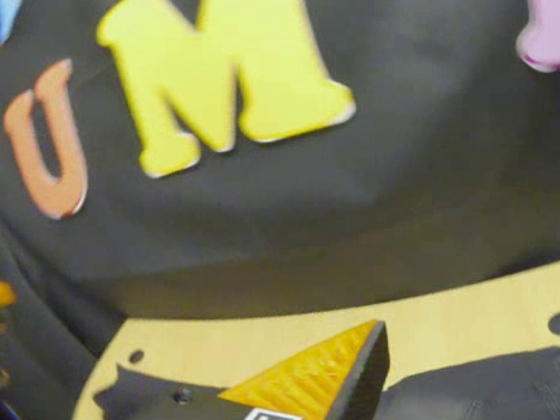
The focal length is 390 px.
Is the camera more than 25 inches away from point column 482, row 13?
No
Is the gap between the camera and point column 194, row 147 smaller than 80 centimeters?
Yes
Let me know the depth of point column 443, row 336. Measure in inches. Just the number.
19.1
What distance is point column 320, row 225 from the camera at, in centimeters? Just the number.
54.9
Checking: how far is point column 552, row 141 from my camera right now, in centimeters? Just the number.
37.8
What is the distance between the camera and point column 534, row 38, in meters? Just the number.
0.324
